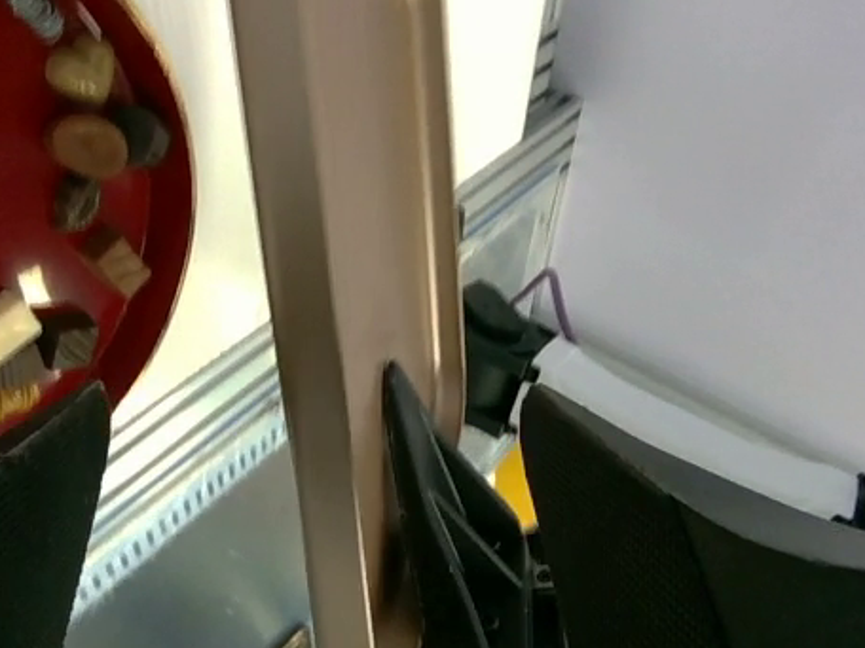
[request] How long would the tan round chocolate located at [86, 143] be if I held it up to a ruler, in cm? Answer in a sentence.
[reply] It's about 4cm long.
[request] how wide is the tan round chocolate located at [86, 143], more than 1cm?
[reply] yes
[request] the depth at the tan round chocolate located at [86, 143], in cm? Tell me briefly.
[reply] Looks like 31cm.
